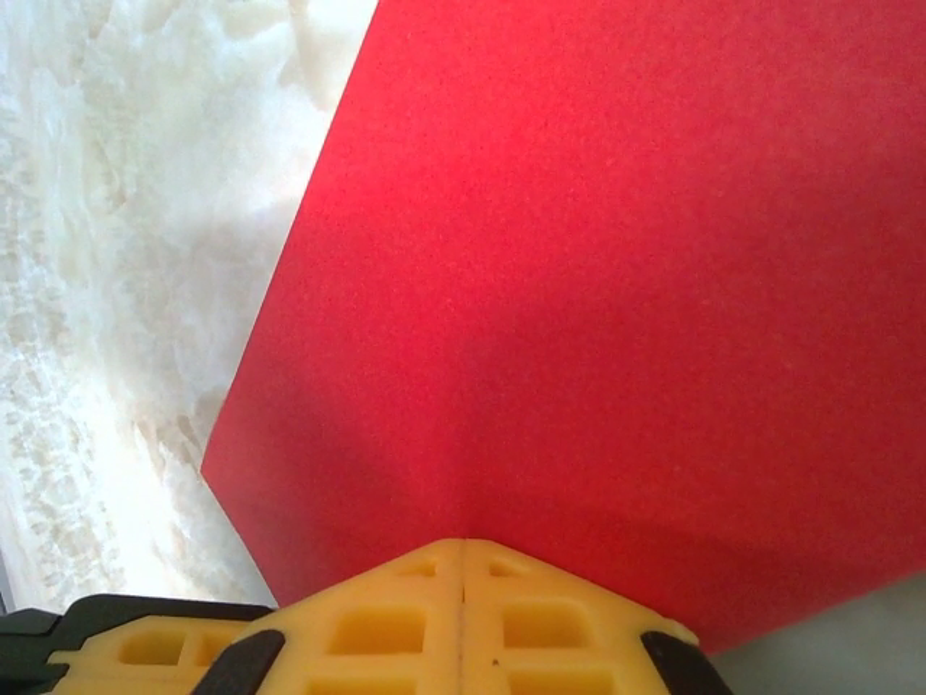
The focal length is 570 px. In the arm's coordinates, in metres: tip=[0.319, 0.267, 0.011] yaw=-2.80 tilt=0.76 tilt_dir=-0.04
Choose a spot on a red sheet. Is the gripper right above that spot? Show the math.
Red sheet: pixel (593, 314)
Where the gripper would land: (470, 566)
Error right in the image ≈ 0.023 m
Error up in the image ≈ 0.044 m
Image right, in the arm's axes = (cos(yaw), sin(yaw)) = (cos(-2.80), sin(-2.80)) = (-0.942, -0.335)
Image up, in the arm's axes = (-sin(yaw), cos(yaw)) = (0.335, -0.942)
Move = error right × image right + error up × image up = 0.023 × (-0.942, -0.335) + 0.044 × (0.335, -0.942) = (-0.007, -0.049) m
Goal = tip + move = (0.319, 0.267) + (-0.007, -0.049) = (0.312, 0.218) m
Distance to move = √((-0.007)² + (-0.049)²) = 0.049 m
Lined up (within 0.02 m)? 0.049 ≥ 0.02, so no
